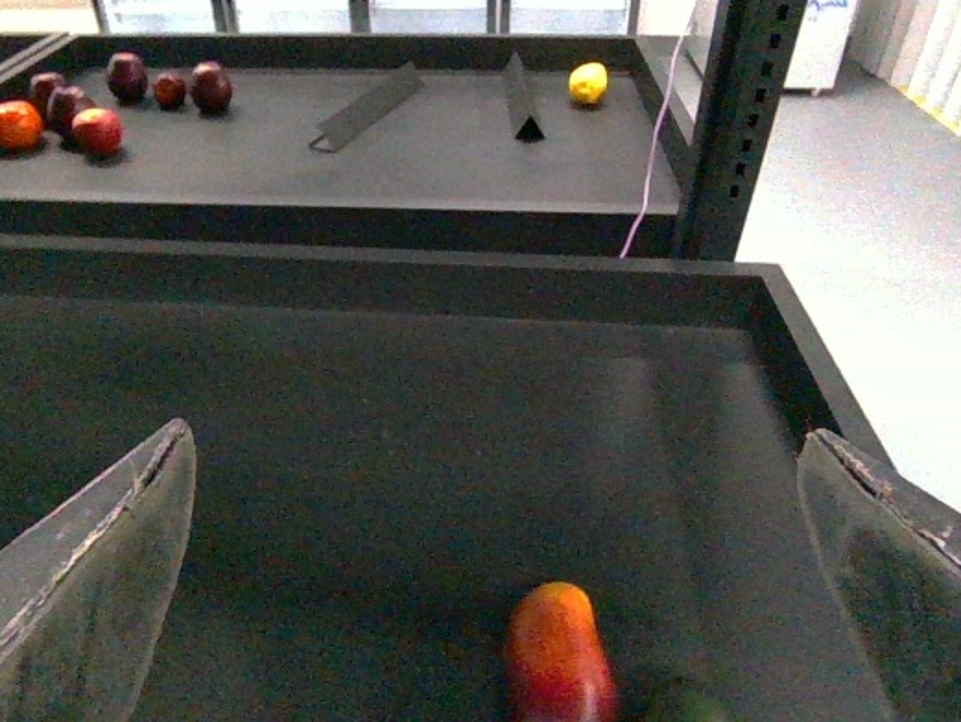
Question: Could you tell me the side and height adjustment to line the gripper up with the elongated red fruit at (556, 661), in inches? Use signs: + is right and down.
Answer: (2.6, 13.8)

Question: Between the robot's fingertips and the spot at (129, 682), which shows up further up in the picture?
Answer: The robot's fingertips.

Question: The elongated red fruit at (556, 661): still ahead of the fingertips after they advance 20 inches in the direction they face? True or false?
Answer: False.

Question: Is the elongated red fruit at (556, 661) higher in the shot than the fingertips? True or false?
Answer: False.

